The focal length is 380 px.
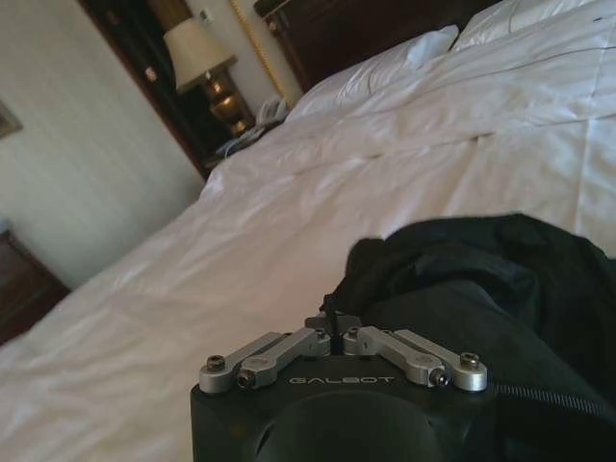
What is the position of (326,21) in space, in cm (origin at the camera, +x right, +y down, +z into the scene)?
(8.6, -111.1, 195.0)

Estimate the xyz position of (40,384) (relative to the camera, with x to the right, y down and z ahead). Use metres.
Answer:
(-0.608, 0.335, 0.848)

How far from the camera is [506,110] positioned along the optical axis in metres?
0.723

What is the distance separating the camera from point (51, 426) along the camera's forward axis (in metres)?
0.675

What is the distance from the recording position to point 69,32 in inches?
119.99

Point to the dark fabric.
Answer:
[481,279]

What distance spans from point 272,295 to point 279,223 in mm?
298

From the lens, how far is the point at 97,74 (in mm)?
3181

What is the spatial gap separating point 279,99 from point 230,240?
1566mm

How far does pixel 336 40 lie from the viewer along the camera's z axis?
6.549 feet

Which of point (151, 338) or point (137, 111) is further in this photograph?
point (137, 111)

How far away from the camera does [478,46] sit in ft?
3.495

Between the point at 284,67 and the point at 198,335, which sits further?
the point at 284,67

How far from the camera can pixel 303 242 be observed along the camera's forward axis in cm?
77.7

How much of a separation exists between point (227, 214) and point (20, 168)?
250.9 cm

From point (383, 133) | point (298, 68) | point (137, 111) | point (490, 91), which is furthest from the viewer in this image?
point (137, 111)

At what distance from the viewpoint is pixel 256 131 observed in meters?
2.350

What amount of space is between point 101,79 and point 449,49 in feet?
9.565
